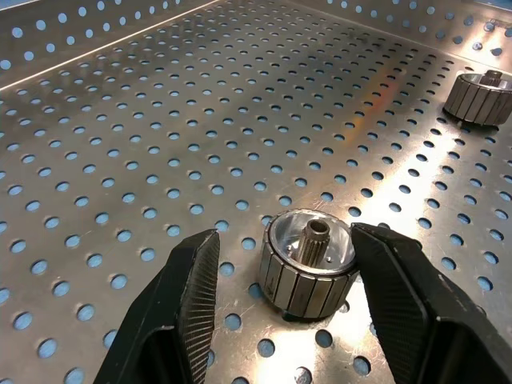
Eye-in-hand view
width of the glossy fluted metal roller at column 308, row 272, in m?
I'd say 0.034 m.
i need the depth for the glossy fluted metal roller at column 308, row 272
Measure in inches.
I'd say 4.2 in.
